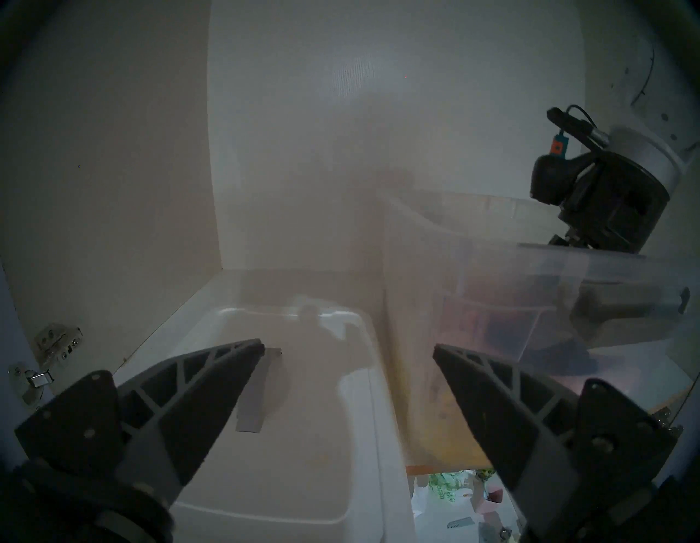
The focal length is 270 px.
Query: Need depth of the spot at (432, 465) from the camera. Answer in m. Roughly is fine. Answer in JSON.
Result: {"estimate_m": 0.23}
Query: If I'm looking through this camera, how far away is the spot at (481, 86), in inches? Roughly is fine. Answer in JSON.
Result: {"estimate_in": 22}
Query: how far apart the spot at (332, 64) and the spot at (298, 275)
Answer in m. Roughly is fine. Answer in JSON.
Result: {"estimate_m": 0.49}
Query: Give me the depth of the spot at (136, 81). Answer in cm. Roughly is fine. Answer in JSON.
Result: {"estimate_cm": 31}
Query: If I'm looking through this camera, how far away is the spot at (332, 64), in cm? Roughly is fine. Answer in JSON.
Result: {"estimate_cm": 53}
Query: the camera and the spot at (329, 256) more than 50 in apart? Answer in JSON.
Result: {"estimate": false}
